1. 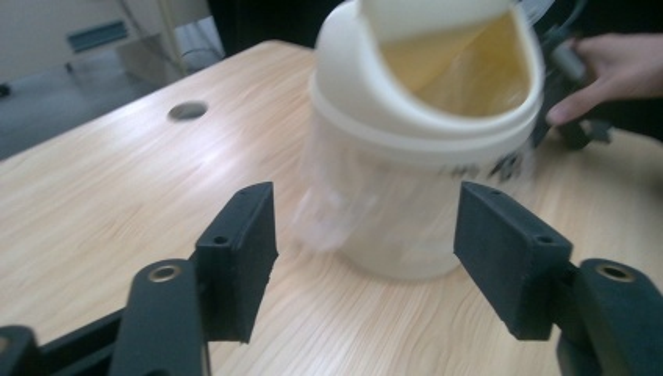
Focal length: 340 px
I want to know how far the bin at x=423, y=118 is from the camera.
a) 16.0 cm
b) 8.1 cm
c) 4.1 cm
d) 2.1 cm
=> a
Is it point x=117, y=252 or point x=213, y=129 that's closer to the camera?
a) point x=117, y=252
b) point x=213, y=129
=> a
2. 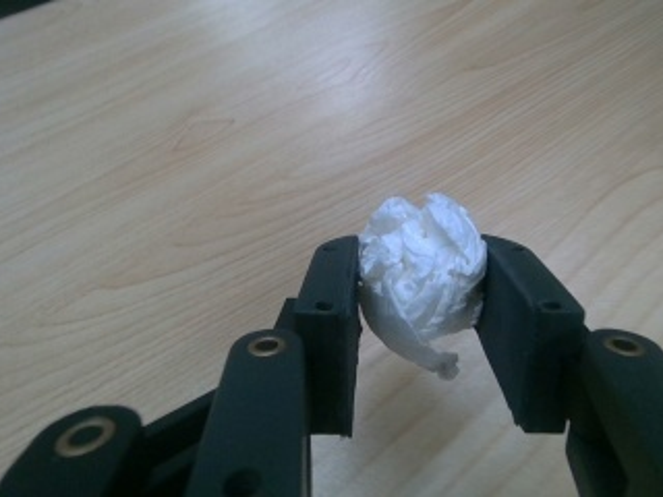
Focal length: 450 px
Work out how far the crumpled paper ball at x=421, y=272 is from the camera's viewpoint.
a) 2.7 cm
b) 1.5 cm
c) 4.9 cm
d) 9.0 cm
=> d
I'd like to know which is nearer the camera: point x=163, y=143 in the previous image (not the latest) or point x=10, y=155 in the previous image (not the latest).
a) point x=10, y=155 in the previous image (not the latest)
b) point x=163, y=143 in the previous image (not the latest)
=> b
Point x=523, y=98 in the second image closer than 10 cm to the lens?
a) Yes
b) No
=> b
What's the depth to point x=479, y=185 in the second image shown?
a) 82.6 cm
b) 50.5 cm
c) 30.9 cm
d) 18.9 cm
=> d
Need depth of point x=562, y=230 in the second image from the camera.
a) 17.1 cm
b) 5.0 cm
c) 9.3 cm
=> a
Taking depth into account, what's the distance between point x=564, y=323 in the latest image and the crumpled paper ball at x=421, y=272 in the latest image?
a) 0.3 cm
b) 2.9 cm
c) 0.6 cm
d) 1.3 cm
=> b
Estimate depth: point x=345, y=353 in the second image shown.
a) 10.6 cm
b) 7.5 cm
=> b
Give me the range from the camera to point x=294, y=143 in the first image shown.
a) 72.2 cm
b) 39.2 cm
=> b
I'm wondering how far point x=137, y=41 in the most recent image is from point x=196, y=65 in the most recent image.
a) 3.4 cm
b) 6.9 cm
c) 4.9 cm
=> c
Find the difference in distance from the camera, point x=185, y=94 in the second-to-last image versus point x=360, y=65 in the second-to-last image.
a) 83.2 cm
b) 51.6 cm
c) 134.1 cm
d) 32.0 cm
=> d
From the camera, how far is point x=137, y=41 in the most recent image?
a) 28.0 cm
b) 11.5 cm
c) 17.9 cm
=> a
